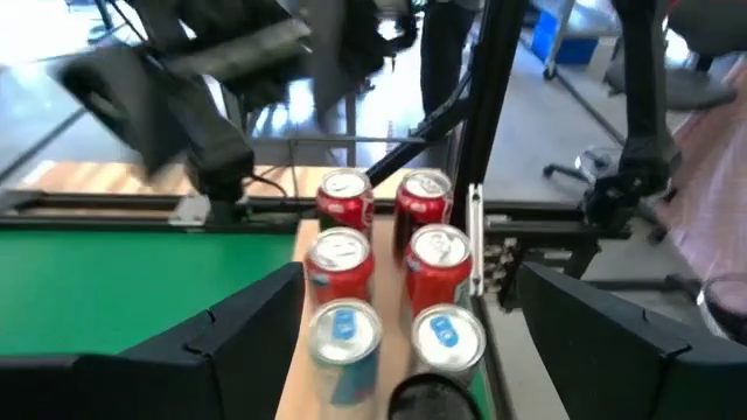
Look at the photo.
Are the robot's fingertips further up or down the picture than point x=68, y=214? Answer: down
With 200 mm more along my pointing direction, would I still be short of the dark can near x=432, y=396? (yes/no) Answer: no
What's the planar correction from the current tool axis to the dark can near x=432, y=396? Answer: 22 mm right, 119 mm down
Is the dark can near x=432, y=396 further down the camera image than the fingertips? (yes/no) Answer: yes
